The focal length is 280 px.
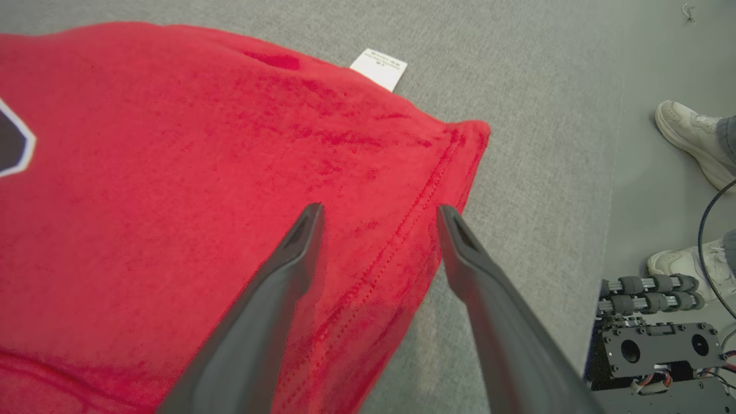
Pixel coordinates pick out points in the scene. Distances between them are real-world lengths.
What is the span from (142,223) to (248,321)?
0.238 ft

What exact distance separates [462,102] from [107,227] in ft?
0.581

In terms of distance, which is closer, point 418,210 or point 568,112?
point 418,210

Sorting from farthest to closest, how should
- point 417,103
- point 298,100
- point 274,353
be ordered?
point 417,103 > point 298,100 > point 274,353

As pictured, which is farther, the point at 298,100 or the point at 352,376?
the point at 298,100

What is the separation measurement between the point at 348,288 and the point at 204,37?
134 millimetres

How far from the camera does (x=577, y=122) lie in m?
0.182

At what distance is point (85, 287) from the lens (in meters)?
0.092

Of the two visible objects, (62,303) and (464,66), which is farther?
(464,66)

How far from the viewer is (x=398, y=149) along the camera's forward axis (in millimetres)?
136

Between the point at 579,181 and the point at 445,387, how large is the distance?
0.454ft

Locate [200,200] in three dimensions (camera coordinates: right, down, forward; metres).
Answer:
(-0.066, 0.001, 0.110)

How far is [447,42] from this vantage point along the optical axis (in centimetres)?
18.4

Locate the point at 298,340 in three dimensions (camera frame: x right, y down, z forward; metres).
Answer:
(-0.024, 0.051, 0.100)

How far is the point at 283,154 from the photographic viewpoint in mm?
125

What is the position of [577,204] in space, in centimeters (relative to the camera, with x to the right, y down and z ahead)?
(11.9, 0.3, 15.6)

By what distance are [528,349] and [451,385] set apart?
0.060 m

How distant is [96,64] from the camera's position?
11.5cm

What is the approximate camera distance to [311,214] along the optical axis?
0.098 m

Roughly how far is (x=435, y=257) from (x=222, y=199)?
91 mm

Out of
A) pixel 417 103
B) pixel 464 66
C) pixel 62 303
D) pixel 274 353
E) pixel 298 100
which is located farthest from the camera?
pixel 464 66

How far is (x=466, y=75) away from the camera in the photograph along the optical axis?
17.4 centimetres

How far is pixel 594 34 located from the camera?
0.767 ft
